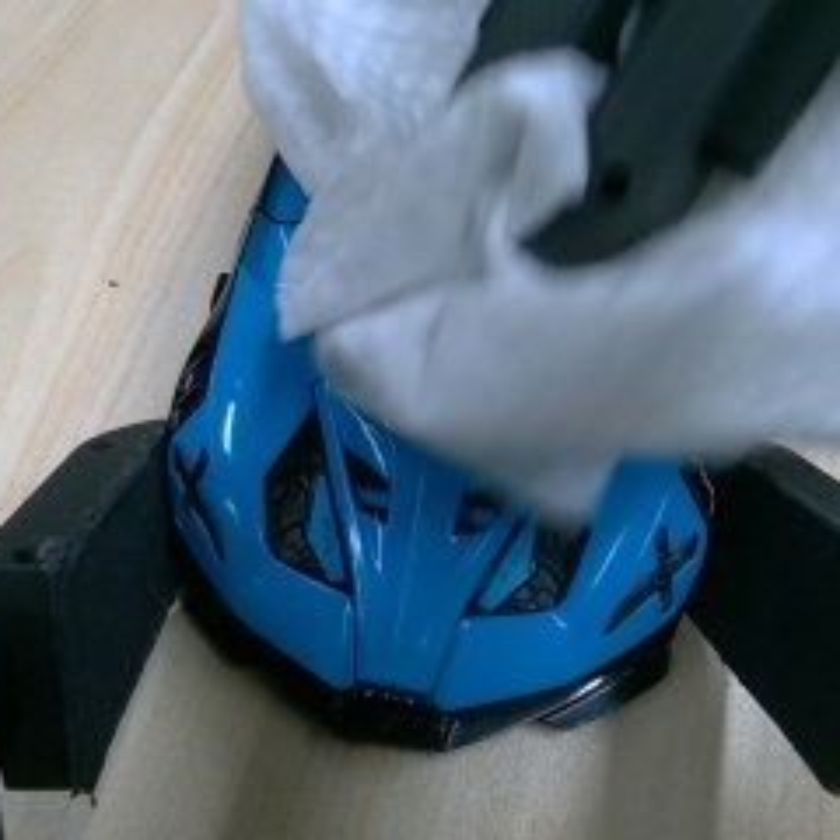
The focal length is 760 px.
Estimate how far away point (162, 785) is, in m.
0.098
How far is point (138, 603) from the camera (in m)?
0.079
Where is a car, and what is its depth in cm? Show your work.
Position in the image: (453, 621)
Edge pixels: (191, 359), (641, 692)
Span in the image = √((641 - 191)² + (692 - 359)²) = 560 px
Actual span ≈ 6.9 cm
Distance = focal length × actual span / span in the image = 760 × 6.9 / 560 = 9.4 cm
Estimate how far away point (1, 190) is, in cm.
14.5
